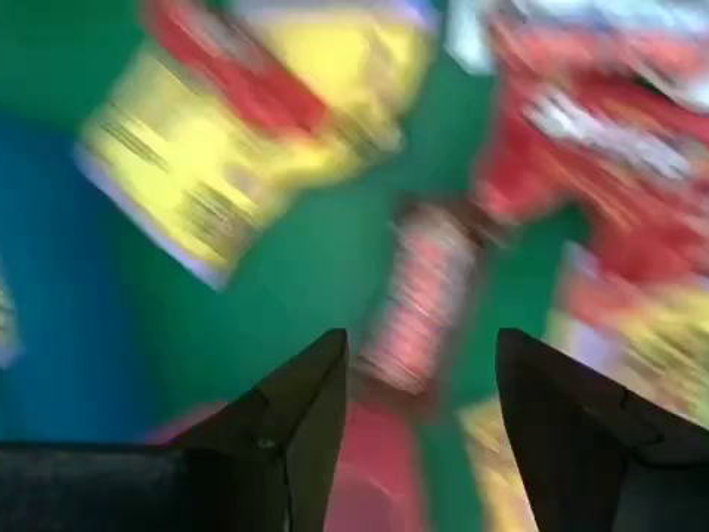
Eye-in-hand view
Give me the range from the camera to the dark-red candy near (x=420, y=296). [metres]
0.179 m

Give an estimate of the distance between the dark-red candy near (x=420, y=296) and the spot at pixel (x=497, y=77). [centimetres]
8.8 cm

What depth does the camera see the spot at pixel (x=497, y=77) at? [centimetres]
18.1 cm

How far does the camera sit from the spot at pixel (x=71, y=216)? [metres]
0.206 m

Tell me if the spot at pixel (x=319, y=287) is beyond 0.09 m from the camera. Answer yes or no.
Yes

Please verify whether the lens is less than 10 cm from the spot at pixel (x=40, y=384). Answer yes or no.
No

